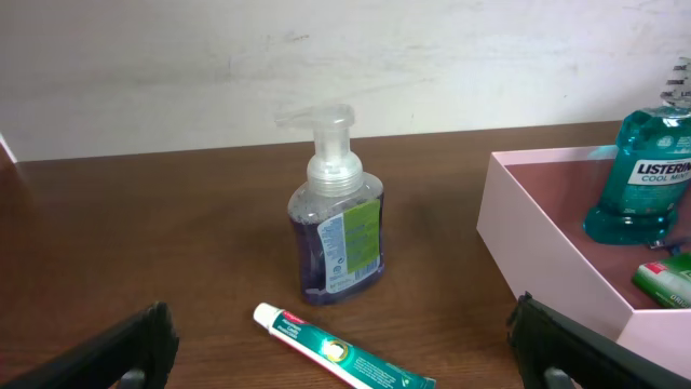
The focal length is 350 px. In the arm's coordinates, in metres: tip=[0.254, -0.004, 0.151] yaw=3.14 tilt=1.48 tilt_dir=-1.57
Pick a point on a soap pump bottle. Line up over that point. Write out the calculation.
Soap pump bottle: at (337, 201)
Where the gripper would land: below the image
Offset right in the image ≈ -0.009 m
Offset up in the image ≈ 0.152 m
Image right, in the arm's axes = (cos(yaw), sin(yaw)) = (cos(3.14), sin(3.14)) = (-1.000, 0.002)
Image up, in the arm's axes = (-sin(yaw), cos(yaw)) = (-0.002, -1.000)
Move = offset right × image right + offset up × image up = -0.009 × (-1.000, 0.002) + 0.152 × (-0.002, -1.000) = (0.009, -0.152) m
Goal = tip + move = (0.254, -0.004) + (0.009, -0.152) = (0.263, -0.156) m
Length of the move = √(0.009² + (-0.152)²) = 0.152 m
Lined up already (within 0.02 m)? 0.152 ≥ 0.02, so no
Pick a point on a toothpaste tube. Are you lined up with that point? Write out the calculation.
Toothpaste tube: at (356, 366)
Where the gripper would land: below the image
Offset right in the image ≈ 0.000 m
Offset up in the image ≈ 0.080 m
Image right, in the arm's axes = (cos(yaw), sin(yaw)) = (cos(3.14), sin(3.14)) = (-1.000, 0.002)
Image up, in the arm's axes = (-sin(yaw), cos(yaw)) = (-0.002, -1.000)
Move = offset right × image right + offset up × image up = 0.000 × (-1.000, 0.002) + 0.080 × (-0.002, -1.000) = (0.000, -0.080) m
Goal = tip + move = (0.254, -0.004) + (0.000, -0.080) = (0.254, -0.084) m
Length of the move = √(0.000² + (-0.080)²) = 0.080 m
Lined up (within 0.02 m)? 0.080 ≥ 0.02, so no
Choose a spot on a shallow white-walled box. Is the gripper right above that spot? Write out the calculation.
Shallow white-walled box: at (545, 183)
Where the gripper would land: below the image
Offset right in the image ≈ 0.194 m
Offset up in the image ≈ 0.240 m
Image right, in the arm's axes = (cos(yaw), sin(yaw)) = (cos(3.14), sin(3.14)) = (-1.000, 0.002)
Image up, in the arm's axes = (-sin(yaw), cos(yaw)) = (-0.002, -1.000)
Move = offset right × image right + offset up × image up = 0.194 × (-1.000, 0.002) + 0.240 × (-0.002, -1.000) = (-0.194, -0.240) m
Goal = tip + move = (0.254, -0.004) + (-0.194, -0.240) = (0.060, -0.244) m
Length of the move = √((-0.194)² + (-0.240)²) = 0.309 m
Lined up (within 0.02 m)? 0.309 ≥ 0.02, so no
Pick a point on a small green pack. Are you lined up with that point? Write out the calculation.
Small green pack: at (663, 276)
Where the gripper would land: below the image
Offset right in the image ≈ 0.249 m
Offset up in the image ≈ 0.141 m
Image right, in the arm's axes = (cos(yaw), sin(yaw)) = (cos(3.14), sin(3.14)) = (-1.000, 0.002)
Image up, in the arm's axes = (-sin(yaw), cos(yaw)) = (-0.002, -1.000)
Move = offset right × image right + offset up × image up = 0.249 × (-1.000, 0.002) + 0.141 × (-0.002, -1.000) = (-0.249, -0.141) m
Goal = tip + move = (0.254, -0.004) + (-0.249, -0.141) = (0.005, -0.145) m
Length of the move = √((-0.249)² + (-0.141)²) = 0.286 m
Lined up (within 0.02 m)? 0.286 ≥ 0.02, so no
